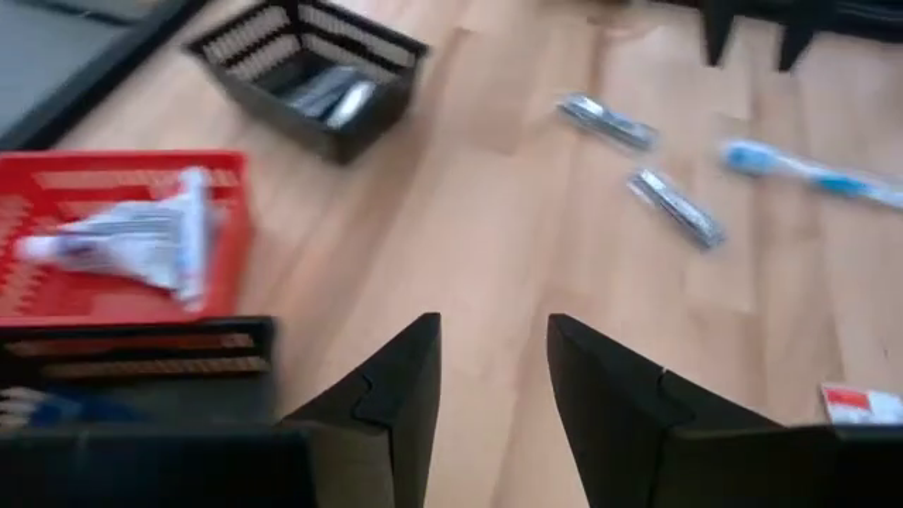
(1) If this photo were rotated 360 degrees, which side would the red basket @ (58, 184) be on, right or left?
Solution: left
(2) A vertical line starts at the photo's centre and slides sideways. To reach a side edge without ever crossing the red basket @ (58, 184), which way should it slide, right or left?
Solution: right
